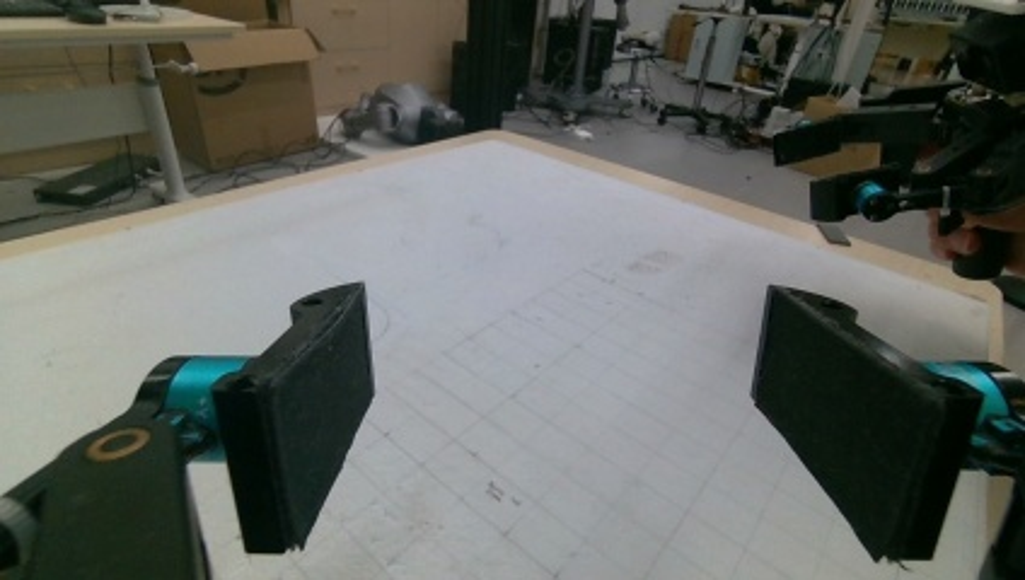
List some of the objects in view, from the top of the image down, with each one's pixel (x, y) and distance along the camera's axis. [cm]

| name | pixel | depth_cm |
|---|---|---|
| cardboard box | [680, 32] | 379.3 |
| cardboard box | [252, 100] | 220.5 |
| white desk | [30, 119] | 145.5 |
| white desk | [564, 349] | 30.1 |

